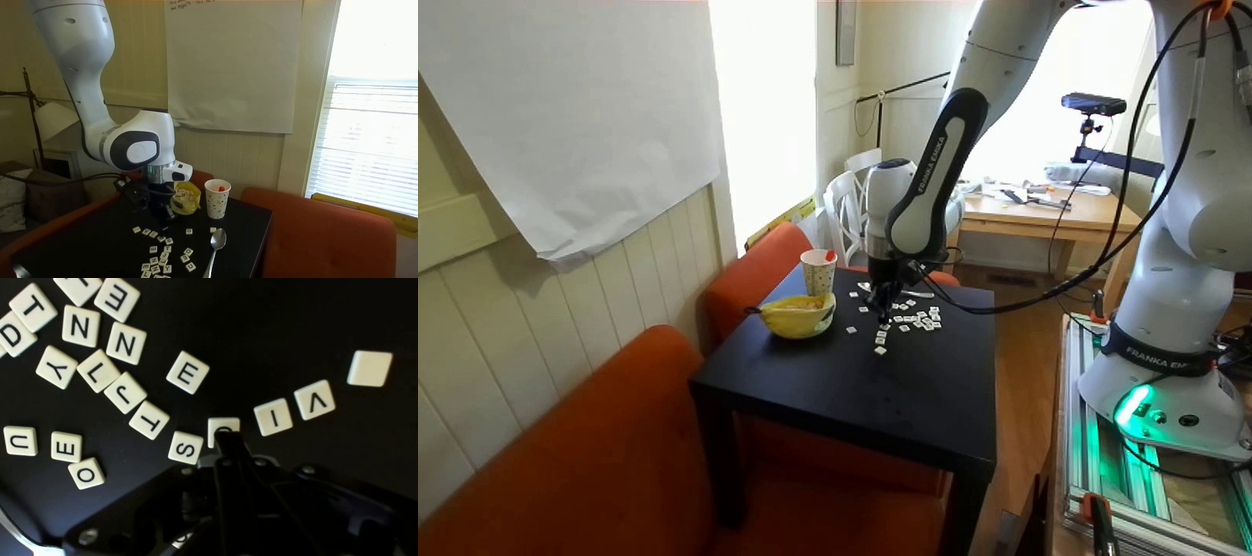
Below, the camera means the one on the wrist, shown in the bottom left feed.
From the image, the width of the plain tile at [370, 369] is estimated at 2.1 cm.
